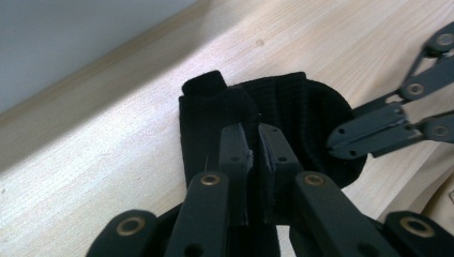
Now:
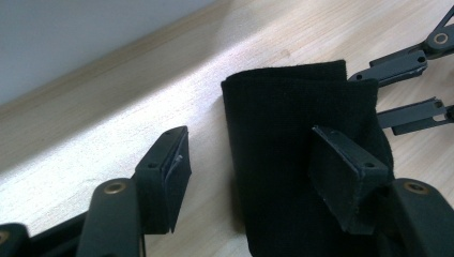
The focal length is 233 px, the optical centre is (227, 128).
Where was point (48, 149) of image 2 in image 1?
[68, 131]
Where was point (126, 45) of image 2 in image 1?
[124, 43]
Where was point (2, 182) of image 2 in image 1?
[35, 159]
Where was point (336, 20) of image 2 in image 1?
[304, 11]
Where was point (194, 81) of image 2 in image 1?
[182, 71]
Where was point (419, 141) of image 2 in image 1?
hidden
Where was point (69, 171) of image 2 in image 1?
[85, 149]
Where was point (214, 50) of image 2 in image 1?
[198, 44]
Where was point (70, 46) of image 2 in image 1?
[80, 47]
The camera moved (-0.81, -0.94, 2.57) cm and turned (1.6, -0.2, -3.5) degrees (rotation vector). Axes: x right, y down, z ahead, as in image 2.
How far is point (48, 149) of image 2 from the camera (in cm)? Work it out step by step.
Same point in image 1: (68, 131)
Lens distortion: small
With the camera's turn undone = (68, 131) rotated by (-1.6, 0.2, 3.5) degrees = (69, 128)
Disparity in x = 69 − 48 = 21 px
Pixels from centre = 69 − 227 = -158 px
Depth = (focal length × move right − pixels from centre × move ahead) ÷ disparity = (233 × (-0.81) − (-158) × 2.57) ÷ 21 = (-188.73 − (-406.06)) ÷ 21 = 217.33 ÷ 21 = 10.3 cm
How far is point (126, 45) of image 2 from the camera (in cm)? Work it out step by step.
Same point in image 1: (124, 43)
Lens distortion: small
With the camera's turn undone = (124, 43) rotated by (-1.6, 0.2, 3.5) degrees = (131, 44)
Disparity in x = 131 − 126 = 5 px, too small to triangulate
Depth by eye ≈ 12.0 cm
